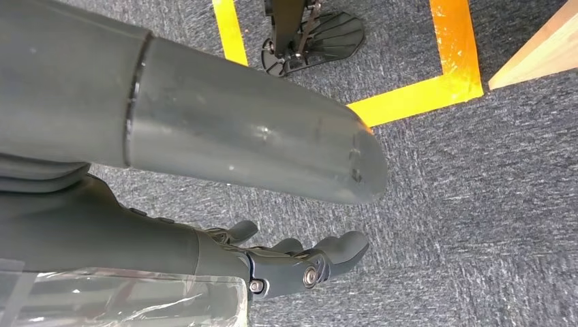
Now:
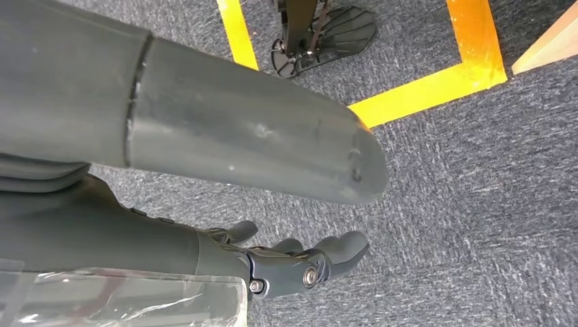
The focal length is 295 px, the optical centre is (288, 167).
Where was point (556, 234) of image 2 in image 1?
[518, 242]
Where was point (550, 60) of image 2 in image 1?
[524, 79]
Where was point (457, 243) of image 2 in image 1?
[427, 247]
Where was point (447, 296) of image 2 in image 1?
[416, 296]
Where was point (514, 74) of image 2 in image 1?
[490, 89]
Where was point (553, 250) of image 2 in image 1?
[514, 257]
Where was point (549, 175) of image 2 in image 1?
[516, 187]
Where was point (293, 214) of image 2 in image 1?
[275, 211]
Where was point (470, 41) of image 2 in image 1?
[452, 55]
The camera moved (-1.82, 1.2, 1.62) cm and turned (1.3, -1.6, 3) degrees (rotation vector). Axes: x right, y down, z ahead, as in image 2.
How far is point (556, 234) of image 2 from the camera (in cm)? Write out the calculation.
Match in image 1: (518, 242)
Lens distortion: small
Without the rotation = (518, 242) rotated by (-1.3, 1.6, -3) degrees = (537, 238)
Shift in x = 537 - 556 = -19 px
Pixels from centre = 537 - 288 = 249 px
Depth = (focal length * move right - pixels from centre * move ahead) / shift = (295 * (-1.82) - 249 * 1.62) / (-19) = (-536.9 - 403.38) / (-19) = -940.28 / (-19) = 49.5 cm
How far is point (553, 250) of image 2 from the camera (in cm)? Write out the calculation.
Match in image 1: (514, 257)
Lens distortion: small
Without the rotation = (514, 257) rotated by (-1.3, 1.6, -3) degrees = (534, 254)
Shift in x = 534 - 553 = -19 px
Pixels from centre = 534 - 288 = 246 px
Depth = (focal length * move right - pixels from centre * move ahead) / shift = (295 * (-1.82) - 246 * 1.62) / (-19) = (-536.9 - 398.52) / (-19) = -935.42 / (-19) = 49.2 cm
